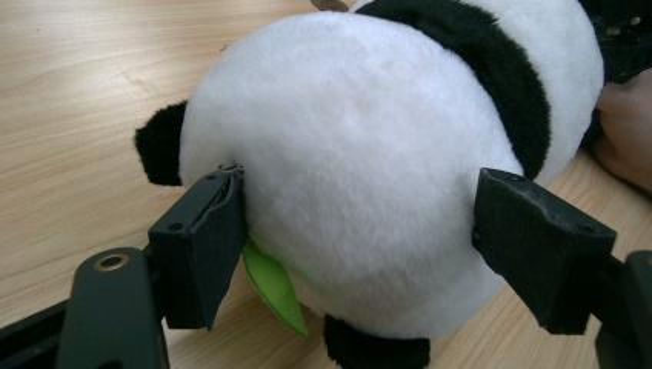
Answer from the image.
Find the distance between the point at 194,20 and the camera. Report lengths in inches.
The camera's distance to the point at 194,20 comes out to 11.4 inches.

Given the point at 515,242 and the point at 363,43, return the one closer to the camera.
In this photo, of the point at 515,242 and the point at 363,43, the one closer to the camera is the point at 515,242.

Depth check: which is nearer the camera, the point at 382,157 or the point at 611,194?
Of the point at 382,157 and the point at 611,194, the shallower in depth is the point at 382,157.

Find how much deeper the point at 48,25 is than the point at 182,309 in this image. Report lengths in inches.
The extra depth of the point at 48,25 over the point at 182,309 is 6.6 inches.

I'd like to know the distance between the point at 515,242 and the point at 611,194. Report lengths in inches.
The segment joining the point at 515,242 and the point at 611,194 has a length of 12.2 inches.

